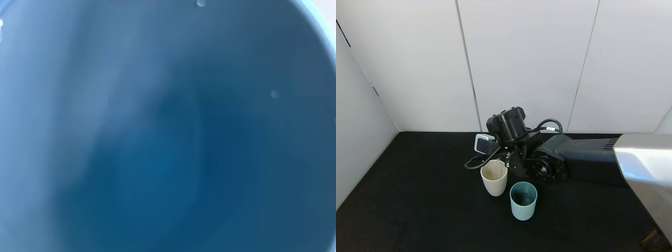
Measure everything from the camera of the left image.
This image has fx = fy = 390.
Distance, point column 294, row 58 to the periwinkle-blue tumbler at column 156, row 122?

1.8 inches

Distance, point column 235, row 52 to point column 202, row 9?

0.6 inches

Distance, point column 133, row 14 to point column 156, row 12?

0.2 inches

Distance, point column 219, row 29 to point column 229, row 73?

0.5 inches

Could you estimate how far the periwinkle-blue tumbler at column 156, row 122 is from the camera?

4.8 inches

